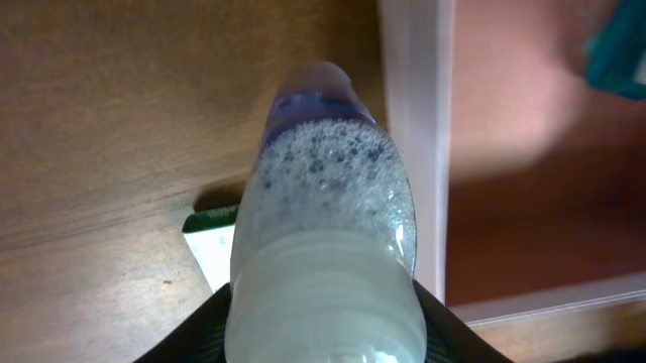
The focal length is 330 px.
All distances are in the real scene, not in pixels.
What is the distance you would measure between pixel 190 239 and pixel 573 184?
0.306 metres

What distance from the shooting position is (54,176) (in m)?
0.232

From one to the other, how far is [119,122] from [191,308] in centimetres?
17.9

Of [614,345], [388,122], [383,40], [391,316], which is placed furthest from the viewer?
[614,345]

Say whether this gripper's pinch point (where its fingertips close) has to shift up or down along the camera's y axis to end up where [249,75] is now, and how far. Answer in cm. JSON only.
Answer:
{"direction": "up", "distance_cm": 10.2}

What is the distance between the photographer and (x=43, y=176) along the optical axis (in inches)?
9.11

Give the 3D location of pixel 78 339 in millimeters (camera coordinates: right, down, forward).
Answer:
(-236, 151, 311)

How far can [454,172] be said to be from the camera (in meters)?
0.253

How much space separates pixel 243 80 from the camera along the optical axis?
0.689 feet

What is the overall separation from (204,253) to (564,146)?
0.942ft

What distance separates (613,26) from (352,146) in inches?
9.22

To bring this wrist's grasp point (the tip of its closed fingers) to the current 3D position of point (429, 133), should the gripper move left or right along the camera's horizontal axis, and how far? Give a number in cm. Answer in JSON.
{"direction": "right", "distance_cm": 5.0}

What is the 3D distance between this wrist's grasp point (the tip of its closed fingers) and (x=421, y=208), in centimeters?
9.8

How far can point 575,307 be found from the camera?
197mm

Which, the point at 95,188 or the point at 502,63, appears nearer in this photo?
the point at 502,63

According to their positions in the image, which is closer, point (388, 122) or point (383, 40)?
point (383, 40)

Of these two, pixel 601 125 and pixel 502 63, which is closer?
pixel 502 63

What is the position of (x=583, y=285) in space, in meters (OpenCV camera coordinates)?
(0.165, 0.066, 0.206)

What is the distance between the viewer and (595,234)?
0.800 feet

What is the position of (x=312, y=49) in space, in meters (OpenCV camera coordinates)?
(-0.008, -0.083, 0.205)

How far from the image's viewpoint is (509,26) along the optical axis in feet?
0.673

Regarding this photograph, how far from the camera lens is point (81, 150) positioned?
8.82 inches

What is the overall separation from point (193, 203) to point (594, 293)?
276mm

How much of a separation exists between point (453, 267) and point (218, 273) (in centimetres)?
18.0

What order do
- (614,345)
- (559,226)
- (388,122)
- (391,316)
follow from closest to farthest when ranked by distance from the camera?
(391,316), (388,122), (559,226), (614,345)

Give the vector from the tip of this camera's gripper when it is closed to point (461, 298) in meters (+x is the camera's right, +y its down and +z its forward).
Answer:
(0.090, 0.042, 0.117)

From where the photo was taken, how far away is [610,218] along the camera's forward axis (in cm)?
25.7
